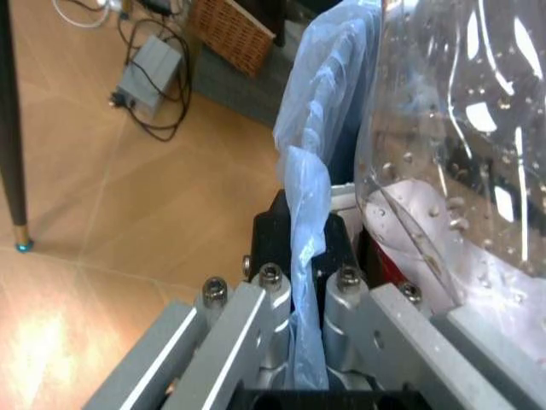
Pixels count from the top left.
What's the distance to the point at [91, 153] from the camera position?

~86.7 centimeters

When you look at this photo, can you tell me which of the two, the point at [203, 190] or the point at [30, 310], is positioned farther away from the camera that took it?

the point at [203, 190]

The point at [64, 133] or the point at [15, 99], which one's closer?

the point at [15, 99]

Could you check if the point at [82, 40] is closer to the camera than 200 centimeters?

yes

Please tell me the depth of the point at [101, 139] as seen from the camera.

~89.6 centimeters

